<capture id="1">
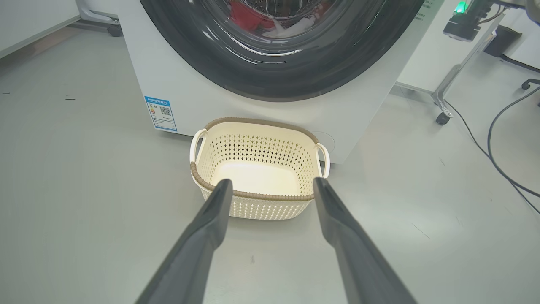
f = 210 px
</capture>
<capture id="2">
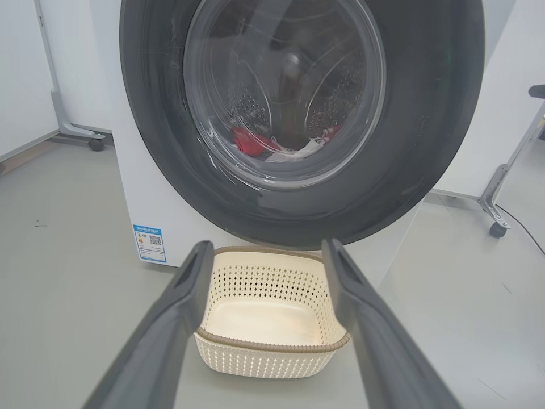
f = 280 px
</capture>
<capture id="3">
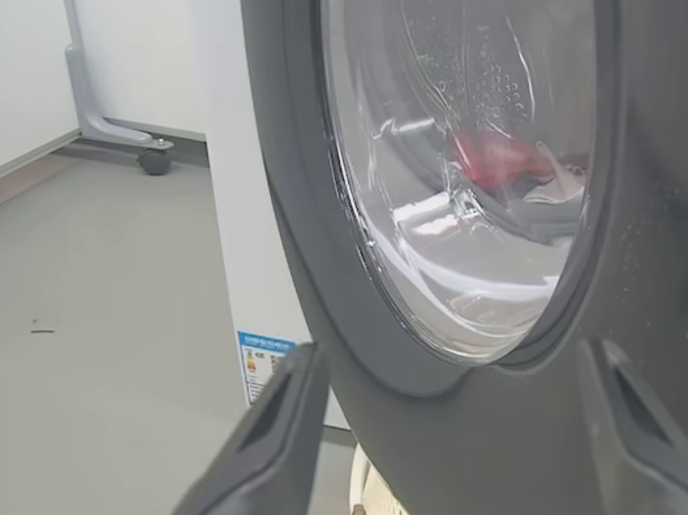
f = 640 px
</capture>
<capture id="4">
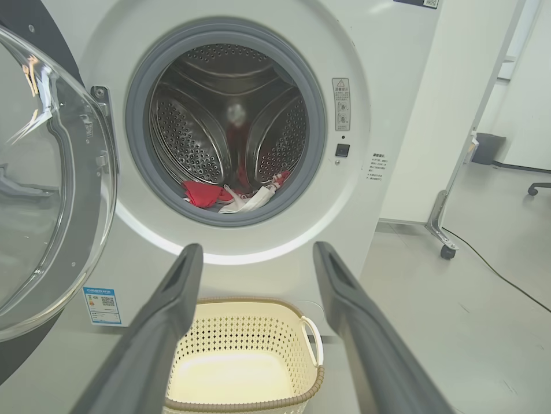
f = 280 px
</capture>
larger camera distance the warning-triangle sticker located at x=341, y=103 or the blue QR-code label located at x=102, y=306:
The blue QR-code label.
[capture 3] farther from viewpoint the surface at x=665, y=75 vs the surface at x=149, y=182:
The surface at x=149, y=182.
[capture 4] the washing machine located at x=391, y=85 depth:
44 centimeters.
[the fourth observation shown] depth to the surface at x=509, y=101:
302 centimeters.
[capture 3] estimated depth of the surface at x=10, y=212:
121 centimeters.
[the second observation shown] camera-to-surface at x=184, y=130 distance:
48 centimeters.
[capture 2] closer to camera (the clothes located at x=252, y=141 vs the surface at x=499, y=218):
The clothes located at x=252, y=141.
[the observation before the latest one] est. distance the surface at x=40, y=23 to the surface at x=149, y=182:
32 centimeters.
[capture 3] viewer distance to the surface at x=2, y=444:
73 centimeters.
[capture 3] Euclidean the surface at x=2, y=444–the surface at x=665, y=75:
78 centimeters.
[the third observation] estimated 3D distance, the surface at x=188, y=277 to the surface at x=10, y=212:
40 centimeters.
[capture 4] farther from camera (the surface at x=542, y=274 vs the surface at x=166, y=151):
The surface at x=542, y=274.
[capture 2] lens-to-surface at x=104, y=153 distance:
117 centimeters.
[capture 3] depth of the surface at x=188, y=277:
103 centimeters.
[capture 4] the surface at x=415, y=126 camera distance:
109 centimeters.
